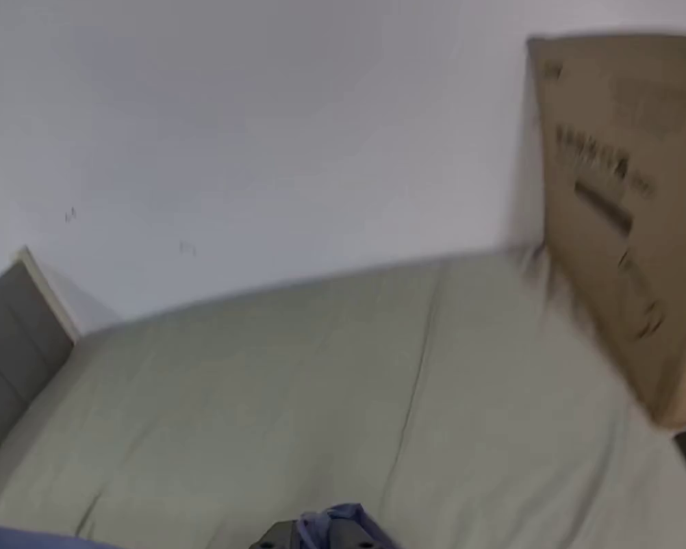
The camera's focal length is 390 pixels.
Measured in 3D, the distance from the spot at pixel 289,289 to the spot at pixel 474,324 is 49.5 cm.
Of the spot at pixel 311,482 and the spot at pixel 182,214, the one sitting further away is the spot at pixel 182,214.
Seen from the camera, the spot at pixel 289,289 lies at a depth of 100.9 cm.
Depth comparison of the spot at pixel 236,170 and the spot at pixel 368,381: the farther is the spot at pixel 236,170.
